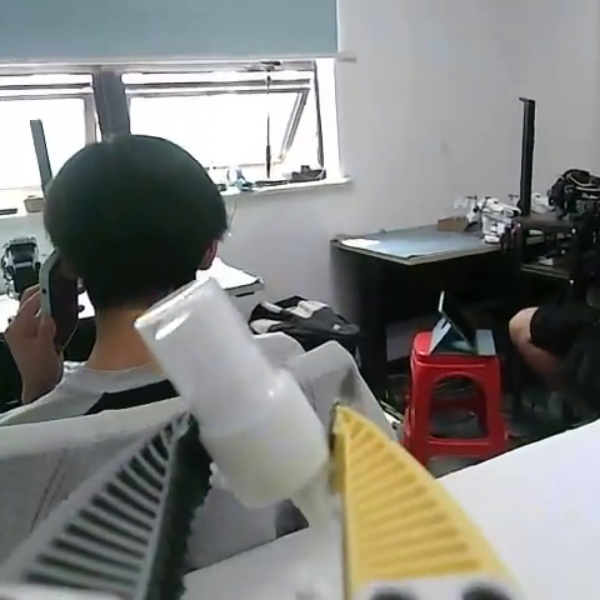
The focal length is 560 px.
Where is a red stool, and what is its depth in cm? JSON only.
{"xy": [428, 368], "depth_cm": 171.7}
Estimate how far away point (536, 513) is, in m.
0.576
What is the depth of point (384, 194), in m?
2.483
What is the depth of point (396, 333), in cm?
236.0
